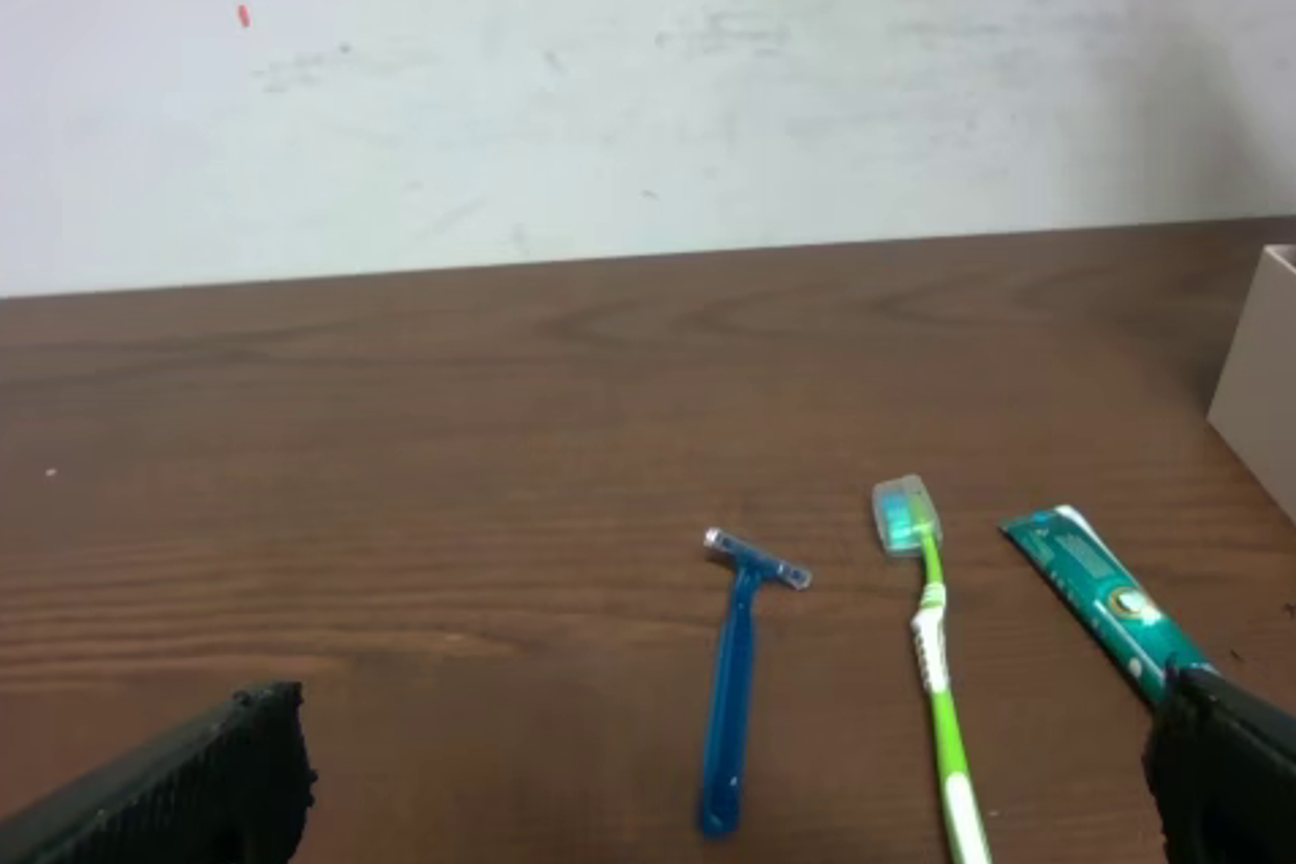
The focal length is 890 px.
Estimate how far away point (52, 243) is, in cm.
57.1
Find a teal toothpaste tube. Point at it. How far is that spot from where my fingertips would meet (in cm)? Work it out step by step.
Where the fingertips would meet: at (701, 722), depth: about 9.5 cm
Teal toothpaste tube: at (1142, 639), depth: about 29.7 cm
Forward = object depth - fingertip depth = 29.7 - 9.5 = 20.2 cm
Right of the fingertips: about 14.7 cm
Down from the fingertips: about 4.4 cm
Total distance = sqrt(forward^2 + right^2 + down^2) = sqrt(20.2^2 + 14.7^2 + 4.4^2) = 25.4 cm
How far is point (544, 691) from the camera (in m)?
0.306
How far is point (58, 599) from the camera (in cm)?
35.1
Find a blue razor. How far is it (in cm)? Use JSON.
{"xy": [762, 569], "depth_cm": 34.9}
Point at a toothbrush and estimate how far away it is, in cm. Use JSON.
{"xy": [906, 517], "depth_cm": 35.9}
